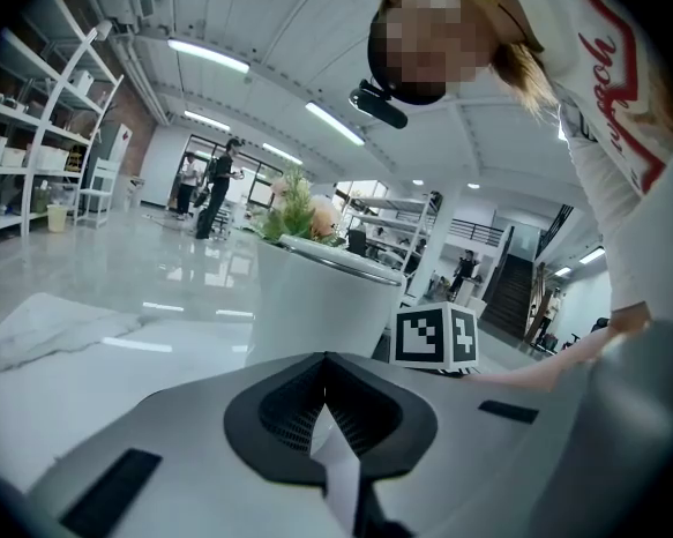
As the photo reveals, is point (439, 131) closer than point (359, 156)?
Yes

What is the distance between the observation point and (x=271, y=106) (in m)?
2.598

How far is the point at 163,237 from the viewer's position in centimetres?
203.3

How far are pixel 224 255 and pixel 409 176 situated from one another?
400.0 centimetres

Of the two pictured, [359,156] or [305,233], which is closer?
[305,233]

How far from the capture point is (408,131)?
2375 millimetres

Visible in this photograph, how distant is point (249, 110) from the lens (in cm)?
278.2

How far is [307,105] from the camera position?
2007mm

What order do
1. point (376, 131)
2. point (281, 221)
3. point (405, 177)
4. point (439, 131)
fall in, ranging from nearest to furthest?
1. point (281, 221)
2. point (439, 131)
3. point (376, 131)
4. point (405, 177)

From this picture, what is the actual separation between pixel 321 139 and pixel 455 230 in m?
6.743

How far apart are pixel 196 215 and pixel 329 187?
12.386 ft

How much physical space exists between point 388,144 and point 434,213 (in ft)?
5.348

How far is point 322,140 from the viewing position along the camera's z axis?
11.683 ft

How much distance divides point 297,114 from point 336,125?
3.852 ft

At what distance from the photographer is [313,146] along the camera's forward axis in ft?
13.002

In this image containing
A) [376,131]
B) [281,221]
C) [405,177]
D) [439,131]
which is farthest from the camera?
[405,177]

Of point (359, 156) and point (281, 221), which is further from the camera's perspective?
point (359, 156)

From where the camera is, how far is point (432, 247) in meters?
2.970

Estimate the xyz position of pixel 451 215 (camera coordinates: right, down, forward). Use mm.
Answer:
(2104, -960, 2807)

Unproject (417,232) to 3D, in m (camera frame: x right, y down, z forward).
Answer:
(1.307, -0.581, 2.670)

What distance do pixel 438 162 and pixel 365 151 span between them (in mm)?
1493

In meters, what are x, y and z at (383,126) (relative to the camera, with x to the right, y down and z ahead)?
(0.855, -2.462, 2.482)

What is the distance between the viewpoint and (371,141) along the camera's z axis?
3.069 metres
